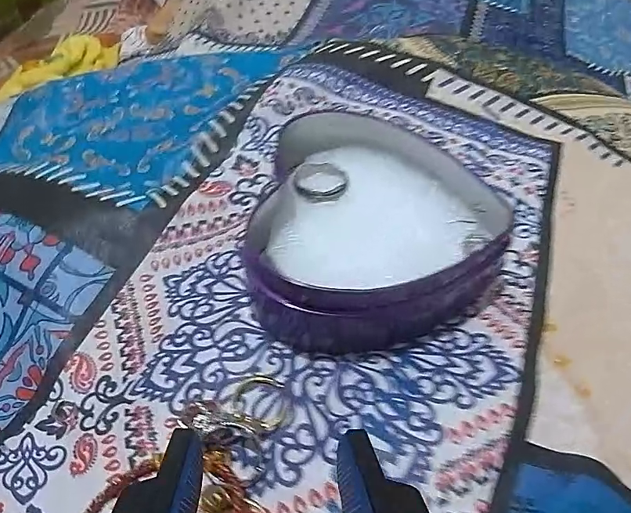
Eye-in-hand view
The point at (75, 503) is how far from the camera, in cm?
12.9 cm

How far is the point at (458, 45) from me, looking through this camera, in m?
0.312 m

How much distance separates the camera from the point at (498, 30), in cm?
54.9 cm

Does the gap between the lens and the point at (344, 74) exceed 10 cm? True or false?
true

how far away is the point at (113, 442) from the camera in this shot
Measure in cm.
14.6 cm

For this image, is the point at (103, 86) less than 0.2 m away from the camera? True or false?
false

